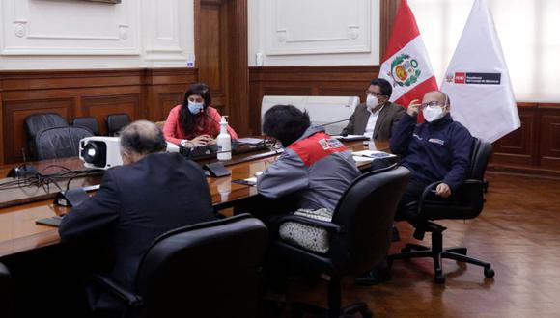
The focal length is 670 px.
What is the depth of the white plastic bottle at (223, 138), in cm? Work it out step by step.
Edge pixels: (222, 116), (224, 160)
True span across the view ≈ 27.2 cm
Apparent span = sqrt((224 - 222)^2 + (160 - 116)^2) = 44 px
Depth = focal length * true span / apparent span = 670 * 27.2 / 44 = 414.2 cm
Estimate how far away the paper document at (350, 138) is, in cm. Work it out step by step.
Edge pixels: (336, 138), (368, 137)
True span across the view ≈ 24.9 cm
Apparent span = sqrt((368 - 336)^2 + (138 - 137)^2) = 32 px
Depth = focal length * true span / apparent span = 670 * 24.9 / 32 = 521.3 cm
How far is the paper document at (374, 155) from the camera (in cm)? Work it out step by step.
Edge pixels: (352, 153), (395, 156)
True span across the view ≈ 28.2 cm
Apparent span = sqrt((395 - 352)^2 + (156 - 153)^2) = 43 px
Depth = focal length * true span / apparent span = 670 * 28.2 / 43 = 439.4 cm
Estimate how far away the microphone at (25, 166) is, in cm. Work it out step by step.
Edge pixels: (7, 174), (38, 174)
True span across the view ≈ 16.4 cm
Apparent span = 38 - 7 = 31 px
Depth = focal length * true span / apparent span = 670 * 16.4 / 31 = 354.5 cm
